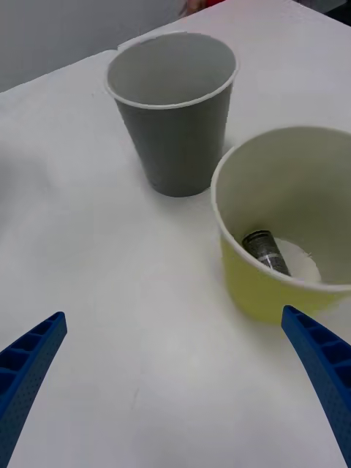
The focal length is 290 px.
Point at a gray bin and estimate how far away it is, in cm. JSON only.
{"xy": [176, 147], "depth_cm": 44.7}
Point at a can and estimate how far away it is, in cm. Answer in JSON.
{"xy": [264, 250], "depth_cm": 44.0}
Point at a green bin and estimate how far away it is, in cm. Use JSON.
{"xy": [256, 293], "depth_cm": 32.8}
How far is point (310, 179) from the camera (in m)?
0.379
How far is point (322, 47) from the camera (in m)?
0.807
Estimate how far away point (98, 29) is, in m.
1.133
